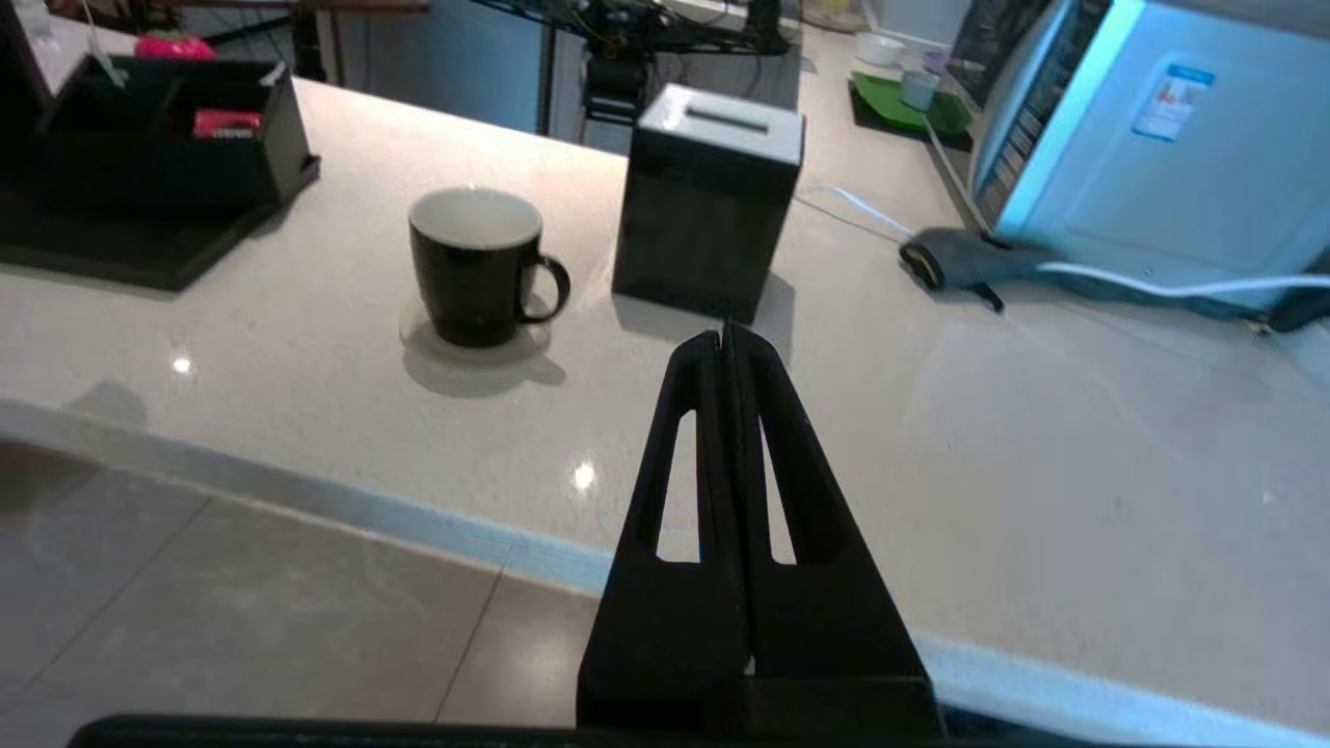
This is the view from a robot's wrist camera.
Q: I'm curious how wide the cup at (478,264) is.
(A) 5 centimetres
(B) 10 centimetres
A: B
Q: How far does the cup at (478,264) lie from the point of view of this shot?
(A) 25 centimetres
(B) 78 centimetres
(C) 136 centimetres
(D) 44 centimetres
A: D
